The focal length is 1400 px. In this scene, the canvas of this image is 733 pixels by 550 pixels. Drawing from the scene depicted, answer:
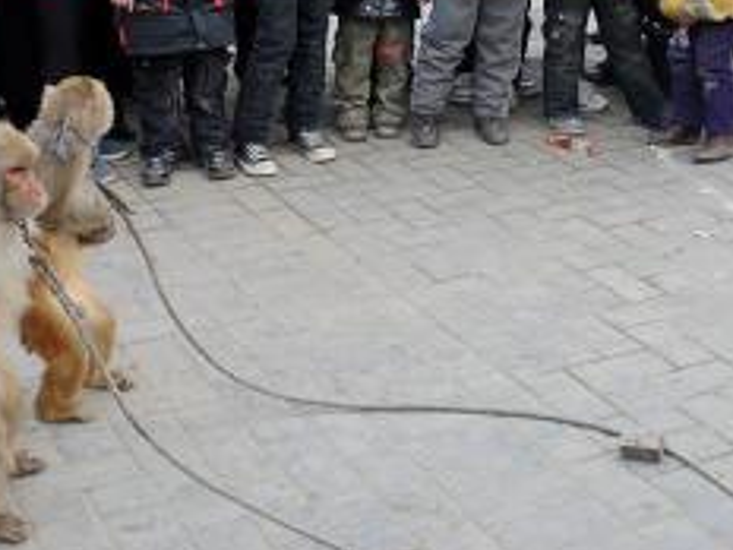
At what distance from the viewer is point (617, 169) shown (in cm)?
697

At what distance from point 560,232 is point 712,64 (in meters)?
1.48

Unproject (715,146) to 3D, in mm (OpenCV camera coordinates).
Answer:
(1804, -662, 7084)

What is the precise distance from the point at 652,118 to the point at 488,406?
10.9 feet

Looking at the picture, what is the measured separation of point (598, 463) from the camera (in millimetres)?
4334

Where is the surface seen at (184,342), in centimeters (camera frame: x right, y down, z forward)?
(-65, 24, 521)

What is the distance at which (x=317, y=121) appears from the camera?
7.19 m

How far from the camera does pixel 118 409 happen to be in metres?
4.78

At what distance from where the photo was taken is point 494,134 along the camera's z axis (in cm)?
731

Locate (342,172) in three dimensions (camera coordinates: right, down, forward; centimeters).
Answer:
(-11, -51, 692)

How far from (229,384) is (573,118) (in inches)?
127

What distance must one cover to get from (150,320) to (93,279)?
18.3 inches

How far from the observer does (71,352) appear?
4532 mm

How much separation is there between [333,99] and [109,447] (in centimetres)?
347

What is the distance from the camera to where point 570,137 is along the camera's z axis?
290 inches

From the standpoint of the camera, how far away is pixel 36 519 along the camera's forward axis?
4.16 meters

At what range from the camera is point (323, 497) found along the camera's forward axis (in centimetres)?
421
